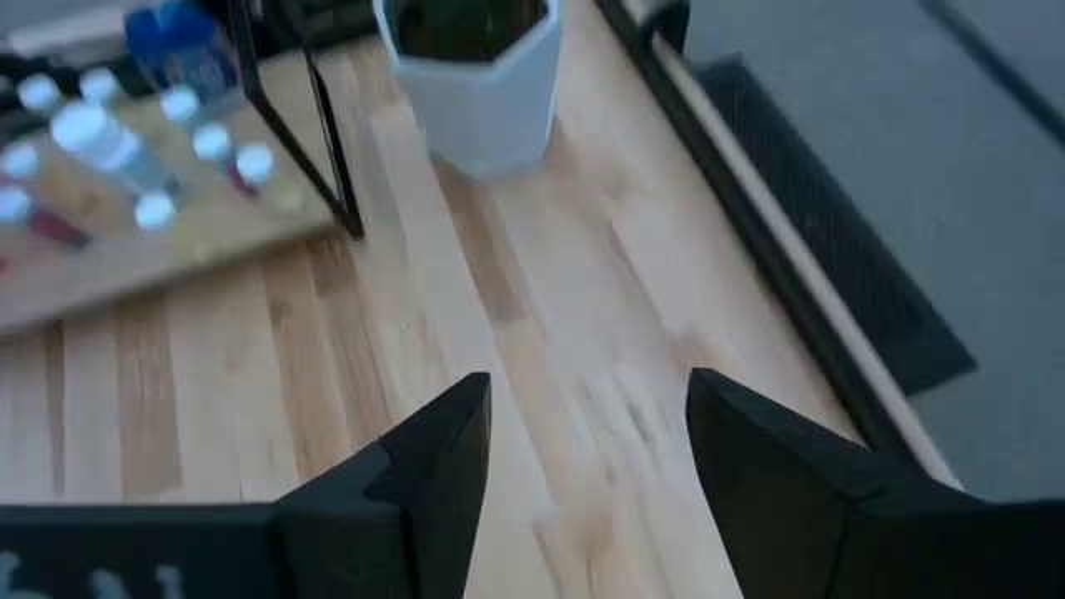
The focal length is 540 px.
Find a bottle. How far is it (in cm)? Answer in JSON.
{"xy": [97, 140], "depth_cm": 38.8}
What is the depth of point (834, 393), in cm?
40.8
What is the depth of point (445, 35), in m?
0.391
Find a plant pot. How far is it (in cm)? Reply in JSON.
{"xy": [483, 102], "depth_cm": 39.9}
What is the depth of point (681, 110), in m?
0.505
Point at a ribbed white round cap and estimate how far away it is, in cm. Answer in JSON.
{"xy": [20, 158], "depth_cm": 40.4}
